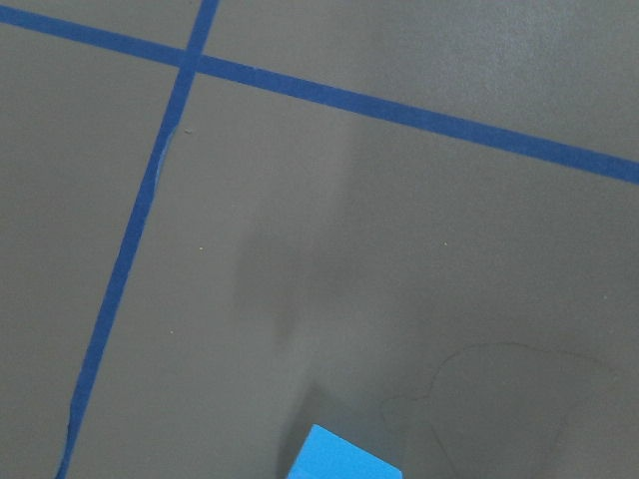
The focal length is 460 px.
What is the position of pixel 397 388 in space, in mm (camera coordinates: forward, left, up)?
(222, -38, -73)

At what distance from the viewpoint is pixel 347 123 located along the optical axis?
0.231 m

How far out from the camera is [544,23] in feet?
0.716

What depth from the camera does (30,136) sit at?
0.259 meters

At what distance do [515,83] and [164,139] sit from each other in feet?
0.589

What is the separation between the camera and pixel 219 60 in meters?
0.243

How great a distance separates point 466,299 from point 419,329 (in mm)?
26

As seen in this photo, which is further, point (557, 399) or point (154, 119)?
point (154, 119)

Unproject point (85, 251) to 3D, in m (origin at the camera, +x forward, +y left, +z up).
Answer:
(0.250, 0.127, -0.008)

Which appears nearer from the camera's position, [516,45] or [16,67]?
[516,45]

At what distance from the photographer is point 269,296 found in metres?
0.233

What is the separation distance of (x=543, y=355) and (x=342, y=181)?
0.126 m

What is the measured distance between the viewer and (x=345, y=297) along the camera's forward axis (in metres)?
0.227

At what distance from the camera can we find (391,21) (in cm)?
22.9

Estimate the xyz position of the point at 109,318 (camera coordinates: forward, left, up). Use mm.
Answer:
(246, 112, -43)

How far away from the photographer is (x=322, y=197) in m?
0.231

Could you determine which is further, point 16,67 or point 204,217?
point 16,67

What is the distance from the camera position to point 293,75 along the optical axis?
9.29 inches

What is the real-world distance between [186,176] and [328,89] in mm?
87

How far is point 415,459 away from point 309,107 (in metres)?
0.180

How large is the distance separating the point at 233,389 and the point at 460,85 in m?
0.189
